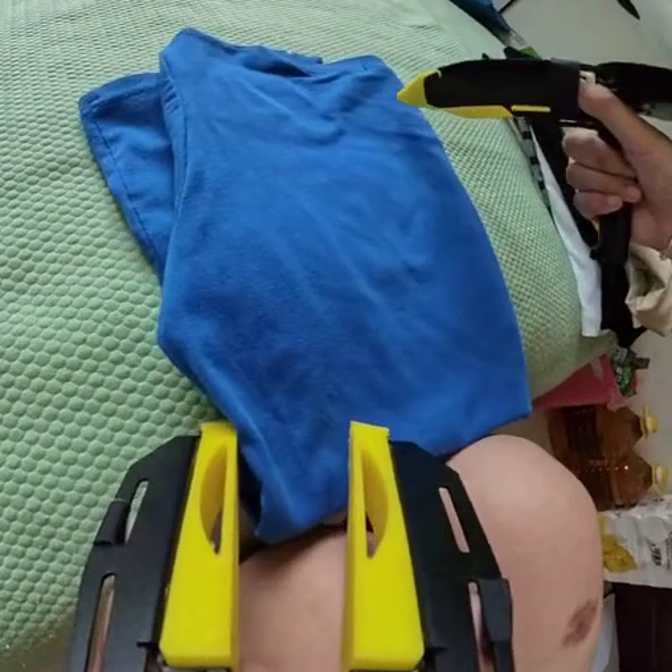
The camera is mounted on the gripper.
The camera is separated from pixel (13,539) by 12 cm.
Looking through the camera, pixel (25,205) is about 18 cm away.
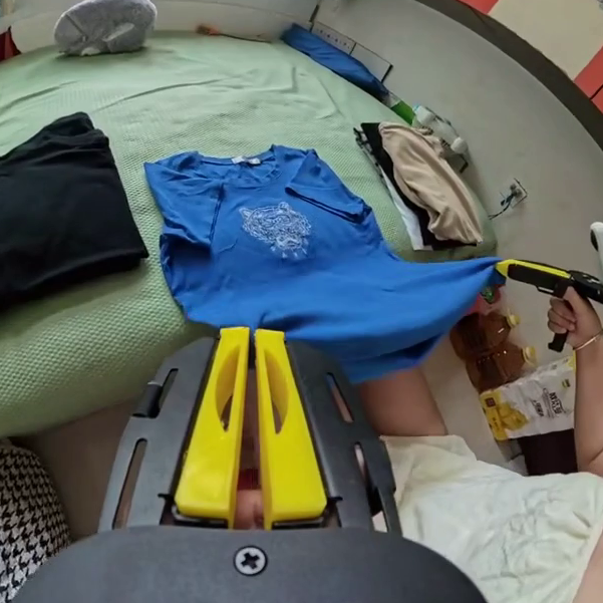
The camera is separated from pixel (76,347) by 35 cm.
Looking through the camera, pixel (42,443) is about 56 cm away.
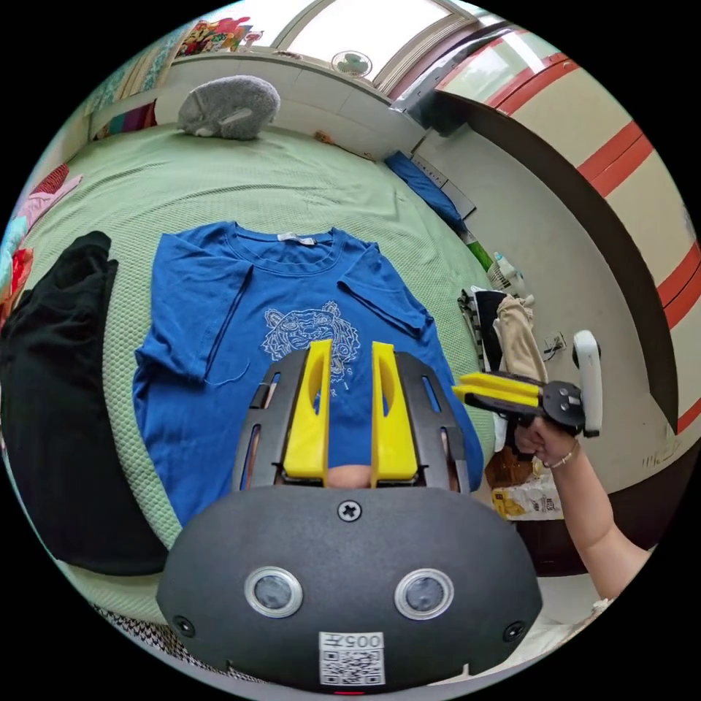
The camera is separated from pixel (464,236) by 117 cm.
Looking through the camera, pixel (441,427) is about 8 cm away.
